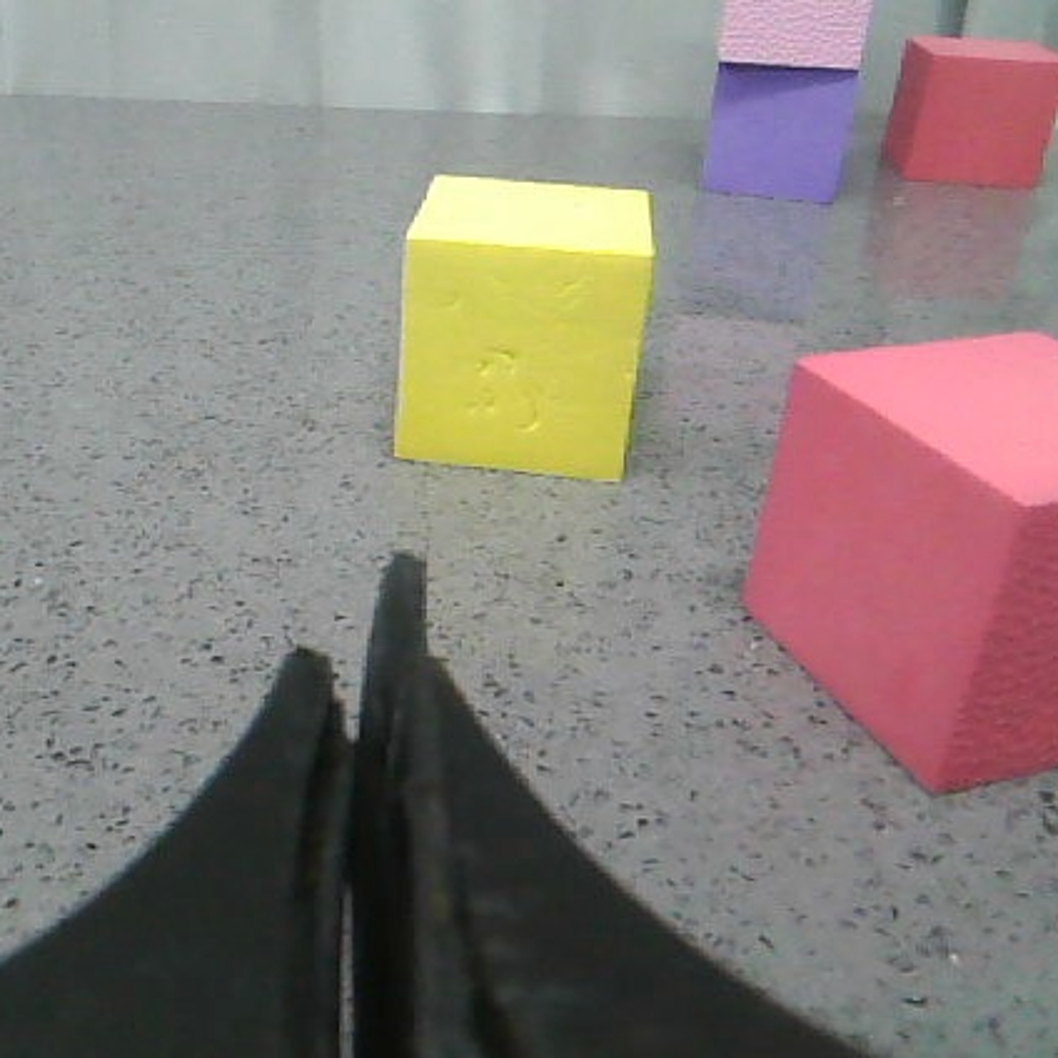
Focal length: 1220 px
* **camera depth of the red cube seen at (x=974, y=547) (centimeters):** 20.2
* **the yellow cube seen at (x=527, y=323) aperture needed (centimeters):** 5.9
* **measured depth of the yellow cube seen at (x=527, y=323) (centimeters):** 30.2
